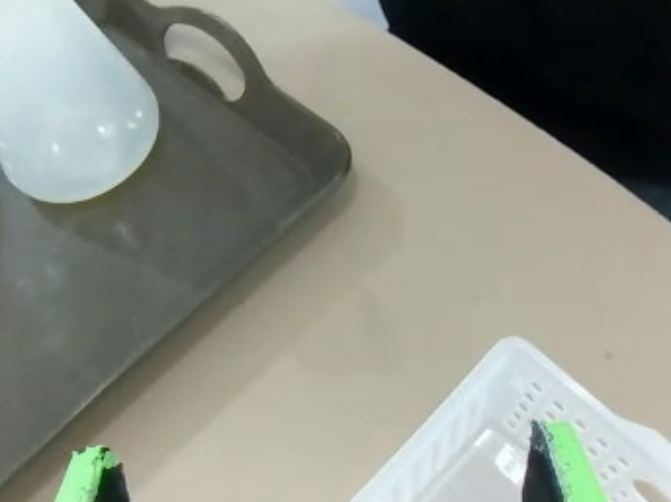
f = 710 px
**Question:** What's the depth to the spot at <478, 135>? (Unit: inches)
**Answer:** Approximately 16.7 inches

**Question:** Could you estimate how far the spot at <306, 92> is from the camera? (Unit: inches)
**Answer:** Approximately 17.6 inches

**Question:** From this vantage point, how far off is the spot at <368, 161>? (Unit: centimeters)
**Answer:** Approximately 41.8 centimeters

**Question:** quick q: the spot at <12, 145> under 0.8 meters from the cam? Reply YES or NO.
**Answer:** YES

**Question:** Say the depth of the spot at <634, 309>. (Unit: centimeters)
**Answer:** Approximately 36.3 centimeters

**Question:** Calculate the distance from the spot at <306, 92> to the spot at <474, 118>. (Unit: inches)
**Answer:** Approximately 4.2 inches

